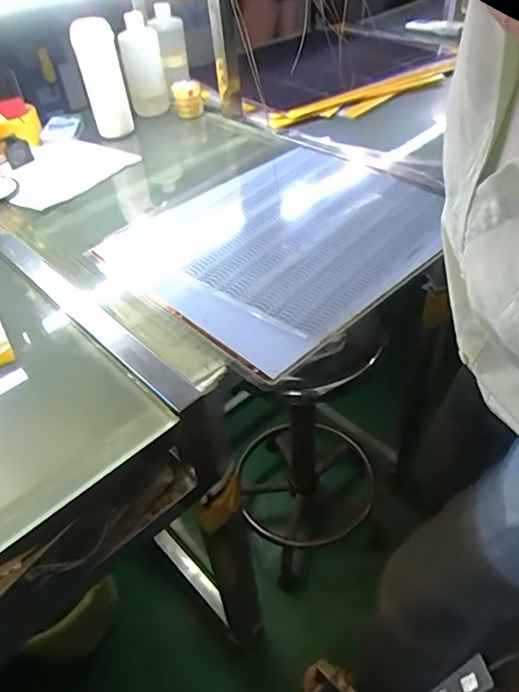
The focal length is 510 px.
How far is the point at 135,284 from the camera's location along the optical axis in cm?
105.0

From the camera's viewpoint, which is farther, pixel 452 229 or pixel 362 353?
pixel 362 353

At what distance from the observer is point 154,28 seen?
98.1cm

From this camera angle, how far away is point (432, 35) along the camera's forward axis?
130.3 cm

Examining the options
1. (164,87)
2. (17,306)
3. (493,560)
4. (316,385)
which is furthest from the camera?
(164,87)

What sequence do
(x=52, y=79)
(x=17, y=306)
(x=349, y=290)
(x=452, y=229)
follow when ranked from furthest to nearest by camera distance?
(x=52, y=79) > (x=17, y=306) > (x=349, y=290) > (x=452, y=229)

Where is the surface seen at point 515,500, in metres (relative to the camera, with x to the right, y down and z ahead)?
(0.232, 0.140, 0.465)

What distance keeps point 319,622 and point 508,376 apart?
852 millimetres

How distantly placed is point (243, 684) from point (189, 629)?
0.491 feet

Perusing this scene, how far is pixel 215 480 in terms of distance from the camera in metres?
0.587

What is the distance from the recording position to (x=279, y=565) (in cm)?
109.0

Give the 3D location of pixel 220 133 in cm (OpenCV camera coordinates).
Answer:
(-7.9, -42.8, 103.2)

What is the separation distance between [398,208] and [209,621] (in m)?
0.805

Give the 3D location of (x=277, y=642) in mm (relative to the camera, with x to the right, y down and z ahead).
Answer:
(36, 590, 1021)

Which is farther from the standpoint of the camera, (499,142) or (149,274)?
(149,274)

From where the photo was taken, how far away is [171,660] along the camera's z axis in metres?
0.910

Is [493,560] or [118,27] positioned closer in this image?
[493,560]

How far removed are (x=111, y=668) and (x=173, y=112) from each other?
3.451 feet

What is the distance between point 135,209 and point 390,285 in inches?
22.60

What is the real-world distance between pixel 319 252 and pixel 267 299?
10.8 cm

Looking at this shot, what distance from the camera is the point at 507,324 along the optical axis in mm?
278

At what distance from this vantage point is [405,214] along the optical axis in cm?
69.3

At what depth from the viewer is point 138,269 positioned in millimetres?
1042
